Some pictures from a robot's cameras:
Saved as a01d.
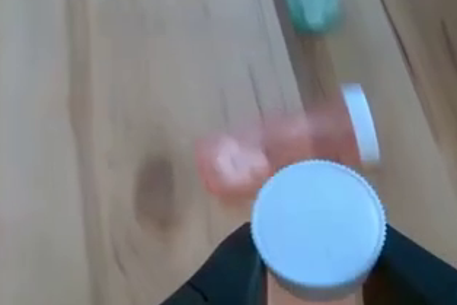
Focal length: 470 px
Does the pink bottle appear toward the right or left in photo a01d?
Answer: right
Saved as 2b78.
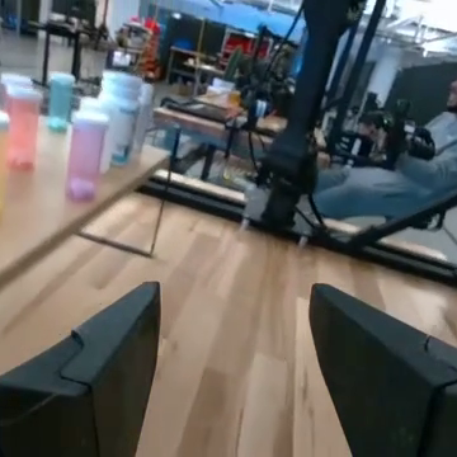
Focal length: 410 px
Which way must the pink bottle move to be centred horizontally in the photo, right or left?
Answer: right
